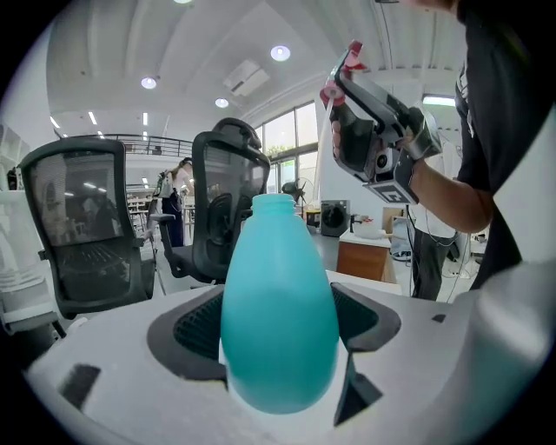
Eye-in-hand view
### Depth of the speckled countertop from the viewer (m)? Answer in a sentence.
This image doesn't seem to have a speckled countertop in it.

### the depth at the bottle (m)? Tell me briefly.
0.07 m, roughly.

